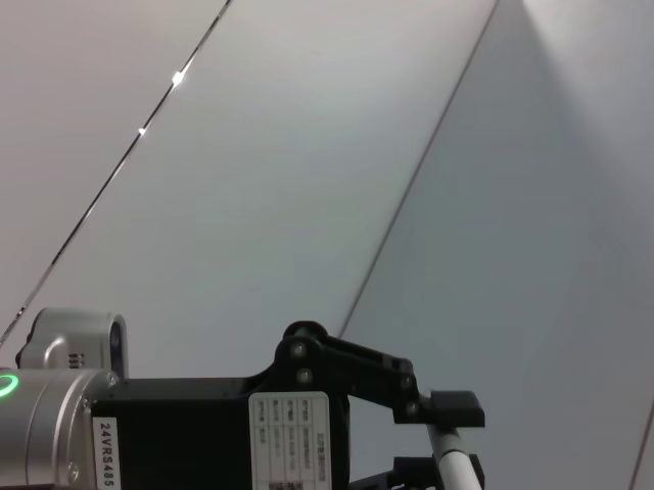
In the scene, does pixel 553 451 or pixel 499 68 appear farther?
pixel 499 68

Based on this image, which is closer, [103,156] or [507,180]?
[103,156]

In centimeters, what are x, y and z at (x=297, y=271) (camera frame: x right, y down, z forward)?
(-4.7, 3.2, 80.5)

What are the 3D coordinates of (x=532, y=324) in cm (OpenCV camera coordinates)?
(20.2, 7.9, 63.2)

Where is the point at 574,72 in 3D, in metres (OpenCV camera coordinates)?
(0.308, -0.223, 0.799)

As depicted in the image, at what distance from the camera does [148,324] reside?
2.298 feet

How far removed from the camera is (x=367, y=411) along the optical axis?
72.2 cm

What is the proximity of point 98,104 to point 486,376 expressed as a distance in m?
0.508

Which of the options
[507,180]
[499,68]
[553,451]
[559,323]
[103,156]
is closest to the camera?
[553,451]

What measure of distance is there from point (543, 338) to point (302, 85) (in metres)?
0.451

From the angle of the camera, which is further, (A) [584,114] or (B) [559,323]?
(A) [584,114]

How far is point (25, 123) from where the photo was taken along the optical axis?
642 mm

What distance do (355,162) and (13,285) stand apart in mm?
451

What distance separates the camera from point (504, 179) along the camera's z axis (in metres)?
0.782

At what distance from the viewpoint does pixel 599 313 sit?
587 millimetres

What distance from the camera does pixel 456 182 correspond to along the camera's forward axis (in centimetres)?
84.6

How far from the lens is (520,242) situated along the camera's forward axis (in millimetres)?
704

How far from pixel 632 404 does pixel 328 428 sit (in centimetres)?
41.1

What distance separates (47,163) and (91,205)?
60 millimetres

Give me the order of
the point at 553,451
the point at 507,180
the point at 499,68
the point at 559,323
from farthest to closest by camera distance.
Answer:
1. the point at 499,68
2. the point at 507,180
3. the point at 559,323
4. the point at 553,451

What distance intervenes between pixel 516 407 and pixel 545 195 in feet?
0.843

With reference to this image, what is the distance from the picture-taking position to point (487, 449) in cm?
58.9

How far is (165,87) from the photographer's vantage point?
2.403 ft
